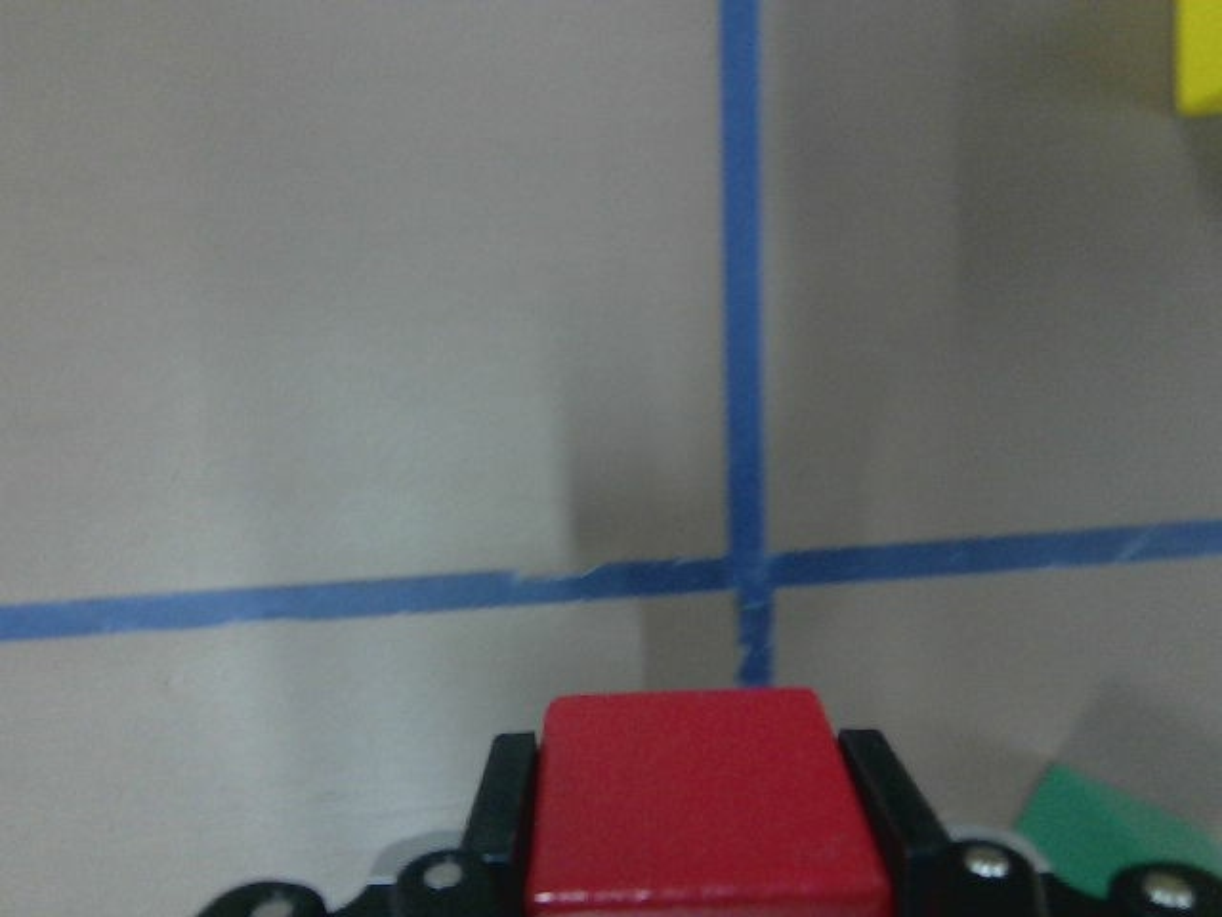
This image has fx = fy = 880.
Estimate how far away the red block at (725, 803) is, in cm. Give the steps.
True span ≈ 4.9 cm
Opposite edges: (537, 803), (858, 803)
Span in pixels = 858 − 537 = 321 px
Depth = focal length × true span / span in pixels = 880 × 4.9 / 321 = 13.4 cm
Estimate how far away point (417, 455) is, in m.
0.246
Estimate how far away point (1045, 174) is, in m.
0.237
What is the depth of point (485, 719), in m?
0.256
